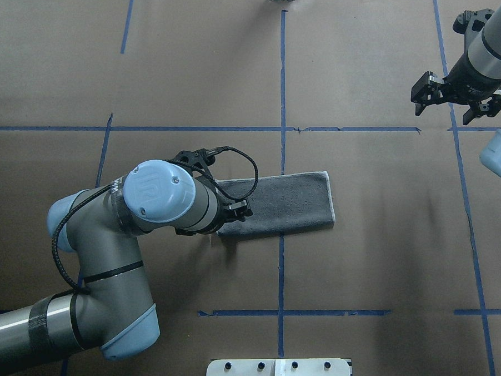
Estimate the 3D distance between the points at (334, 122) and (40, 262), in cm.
68.4
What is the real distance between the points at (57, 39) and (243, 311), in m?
0.815
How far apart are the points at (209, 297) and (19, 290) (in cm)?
37.3
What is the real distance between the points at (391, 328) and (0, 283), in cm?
77.0
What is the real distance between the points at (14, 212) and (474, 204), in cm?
97.8
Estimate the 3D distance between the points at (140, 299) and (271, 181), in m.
0.400
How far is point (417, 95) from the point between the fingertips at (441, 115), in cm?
9.5
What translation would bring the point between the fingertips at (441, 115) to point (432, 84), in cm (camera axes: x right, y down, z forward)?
-5.2, -3.6, -9.6
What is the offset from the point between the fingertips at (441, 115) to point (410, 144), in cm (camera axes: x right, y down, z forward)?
-1.1, 4.2, 15.3
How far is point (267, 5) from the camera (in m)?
1.023
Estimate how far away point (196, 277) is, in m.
0.783
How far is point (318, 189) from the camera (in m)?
0.840
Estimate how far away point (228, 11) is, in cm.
102.2
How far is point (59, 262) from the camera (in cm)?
78.8
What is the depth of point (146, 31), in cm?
98.3
